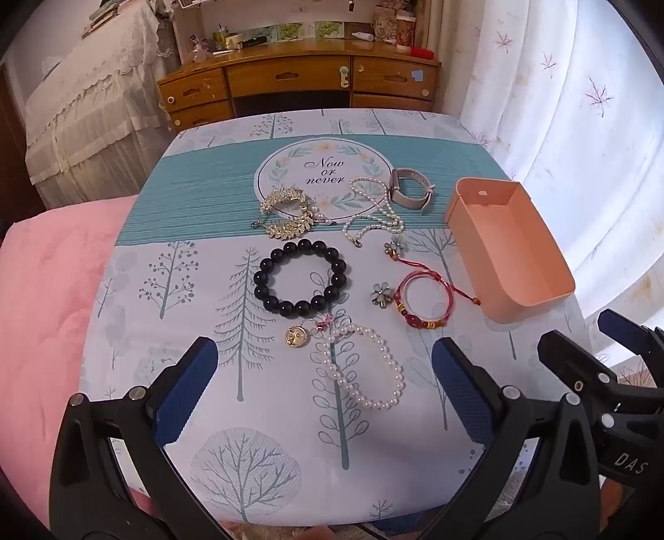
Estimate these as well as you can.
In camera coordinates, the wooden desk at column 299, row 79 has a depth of 0.813 meters.
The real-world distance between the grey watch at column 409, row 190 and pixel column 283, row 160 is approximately 0.199 meters.
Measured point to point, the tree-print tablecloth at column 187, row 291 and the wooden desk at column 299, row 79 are 0.934 meters apart.
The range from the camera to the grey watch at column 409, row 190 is 0.334 meters.
